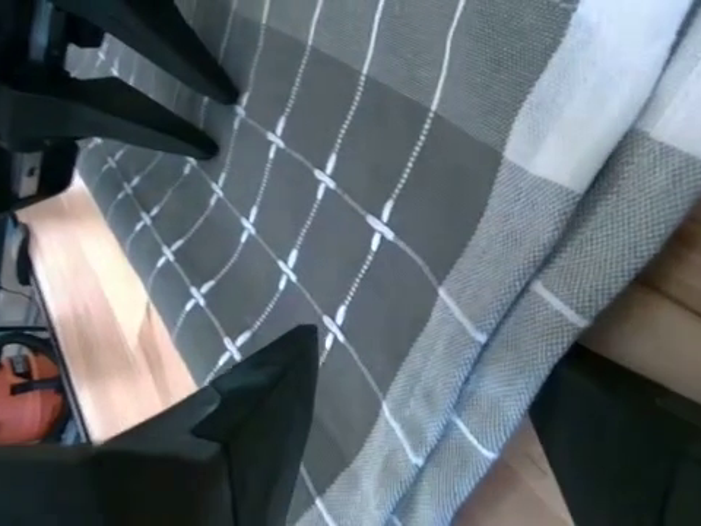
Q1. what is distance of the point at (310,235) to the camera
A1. 5.4 in.

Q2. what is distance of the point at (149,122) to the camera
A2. 7.1 in.

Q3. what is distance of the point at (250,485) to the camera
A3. 2.6 in.

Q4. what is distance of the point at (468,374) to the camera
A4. 3.8 in.

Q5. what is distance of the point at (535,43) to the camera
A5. 3.5 in.

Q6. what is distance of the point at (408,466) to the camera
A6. 4.2 in.

